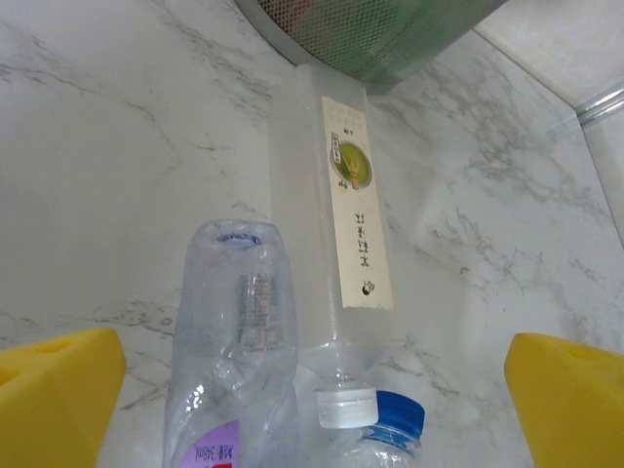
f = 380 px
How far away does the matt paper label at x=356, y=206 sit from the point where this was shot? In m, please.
Approx. 0.206 metres.

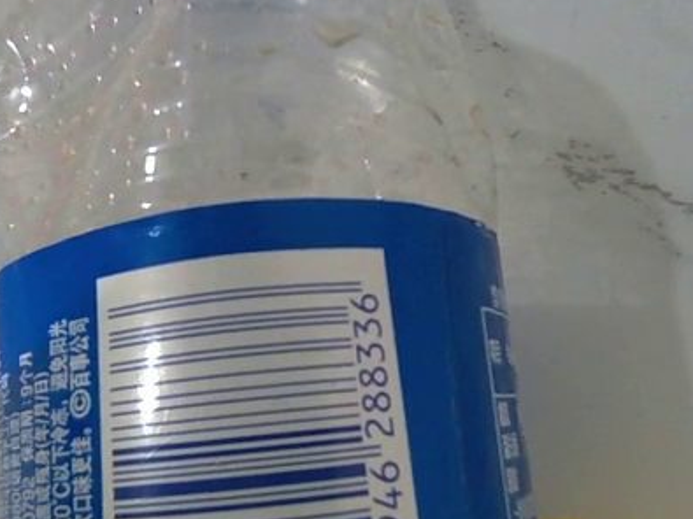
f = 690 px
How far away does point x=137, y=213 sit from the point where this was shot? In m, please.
Approx. 0.059 metres.

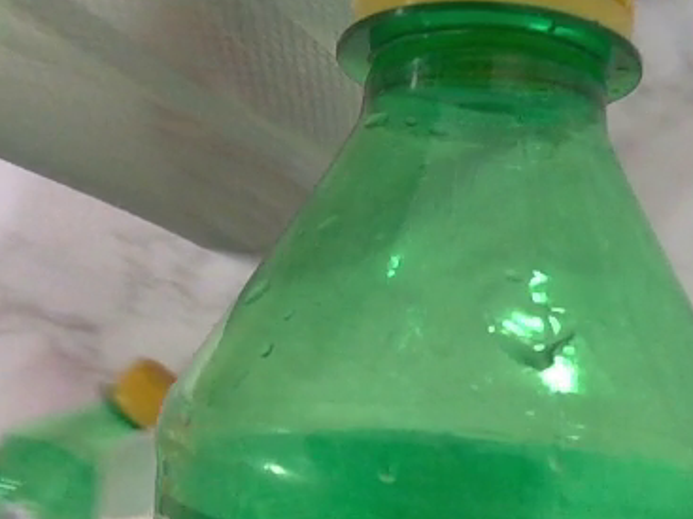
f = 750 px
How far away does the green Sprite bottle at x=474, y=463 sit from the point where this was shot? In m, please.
Approx. 0.053 metres.

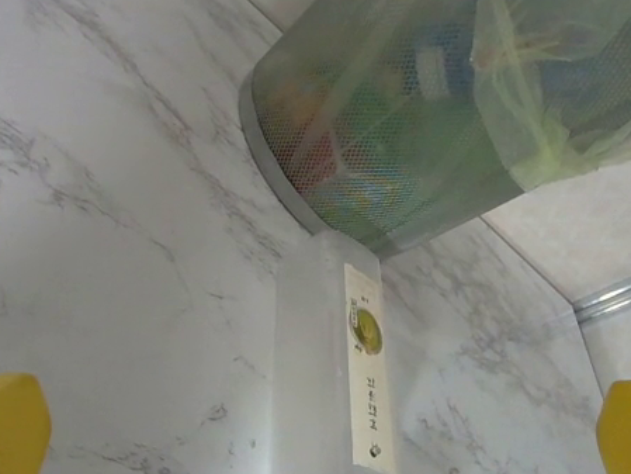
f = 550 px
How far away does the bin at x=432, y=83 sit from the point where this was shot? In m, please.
Approx. 0.343 metres.

